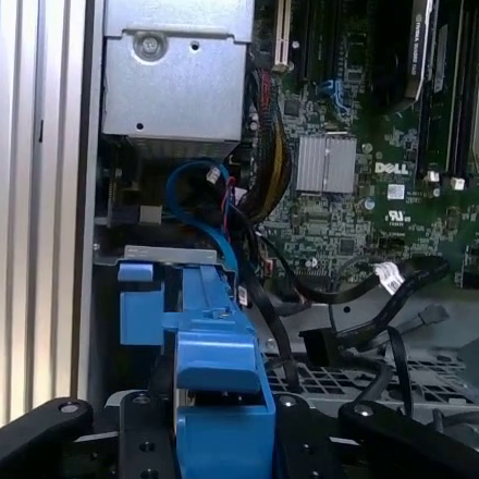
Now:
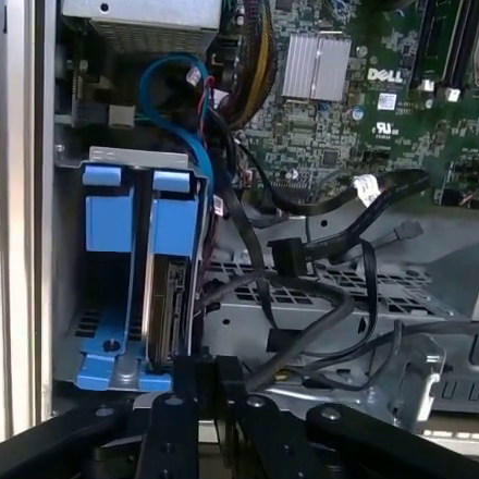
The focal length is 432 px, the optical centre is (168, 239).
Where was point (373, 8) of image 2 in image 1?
[373, 111]
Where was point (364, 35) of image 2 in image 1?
[367, 134]
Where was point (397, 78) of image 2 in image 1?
[403, 171]
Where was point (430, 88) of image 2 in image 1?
[436, 179]
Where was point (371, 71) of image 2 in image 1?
[378, 165]
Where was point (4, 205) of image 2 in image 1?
[33, 298]
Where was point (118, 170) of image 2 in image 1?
[150, 266]
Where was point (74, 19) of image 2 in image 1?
[113, 136]
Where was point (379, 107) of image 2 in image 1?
[389, 197]
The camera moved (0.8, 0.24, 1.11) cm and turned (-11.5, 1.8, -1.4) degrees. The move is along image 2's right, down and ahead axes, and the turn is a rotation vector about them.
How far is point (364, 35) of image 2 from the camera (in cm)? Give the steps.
Same point in image 1: (367, 134)
Lens distortion: small
Without the rotation = (367, 134) rotated by (11.5, -1.8, 1.4) degrees = (368, 44)
Shift in y = 44 - 35 = 9 px, too small to triangulate
Estimated depth ≈ 30.3 cm
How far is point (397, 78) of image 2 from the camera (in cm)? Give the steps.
Same point in image 1: (403, 171)
Lens distortion: small
Without the rotation = (403, 171) rotated by (11.5, -1.8, 1.4) degrees = (400, 86)
Shift in y = 86 - 78 = 8 px, too small to triangulate
Estimated depth ≈ 31.2 cm
